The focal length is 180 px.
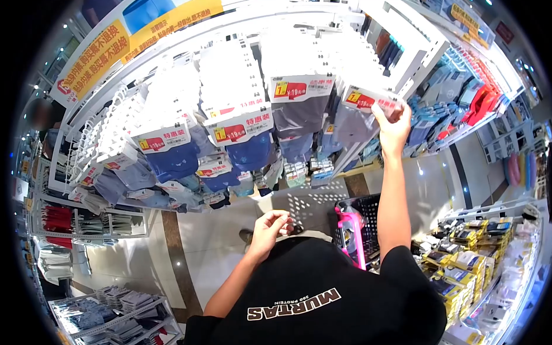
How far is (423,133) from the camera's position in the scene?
61.1cm

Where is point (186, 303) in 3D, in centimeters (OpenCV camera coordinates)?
(-105.9, 145.7, 146.1)

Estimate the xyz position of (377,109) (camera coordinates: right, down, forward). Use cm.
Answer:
(21.6, -14.0, 32.9)

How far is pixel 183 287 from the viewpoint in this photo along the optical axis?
1.51 meters

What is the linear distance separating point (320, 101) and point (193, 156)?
30.0cm

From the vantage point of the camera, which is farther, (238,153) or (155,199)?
(155,199)

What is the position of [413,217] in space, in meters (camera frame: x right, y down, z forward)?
(1.553, 0.485, 1.553)

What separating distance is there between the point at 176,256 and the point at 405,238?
205.5 centimetres

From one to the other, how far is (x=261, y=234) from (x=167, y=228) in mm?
1860

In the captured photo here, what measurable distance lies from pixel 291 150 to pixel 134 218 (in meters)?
2.31

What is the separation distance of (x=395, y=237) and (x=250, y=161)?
1.269ft

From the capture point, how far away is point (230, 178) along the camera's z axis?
24.25 inches

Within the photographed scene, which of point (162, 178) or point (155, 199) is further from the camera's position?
point (155, 199)

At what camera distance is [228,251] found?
57.38 inches

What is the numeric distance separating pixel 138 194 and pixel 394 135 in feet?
2.73

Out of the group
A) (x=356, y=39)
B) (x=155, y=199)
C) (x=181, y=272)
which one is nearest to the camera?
(x=356, y=39)

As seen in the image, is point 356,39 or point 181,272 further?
point 181,272

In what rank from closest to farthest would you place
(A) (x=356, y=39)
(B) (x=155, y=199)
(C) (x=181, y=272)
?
(A) (x=356, y=39)
(B) (x=155, y=199)
(C) (x=181, y=272)

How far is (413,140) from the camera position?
0.65 m

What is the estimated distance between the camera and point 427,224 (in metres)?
1.49

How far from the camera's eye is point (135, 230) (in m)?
1.61

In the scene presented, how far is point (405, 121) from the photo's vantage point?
1.003 ft

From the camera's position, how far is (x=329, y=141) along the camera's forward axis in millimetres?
626
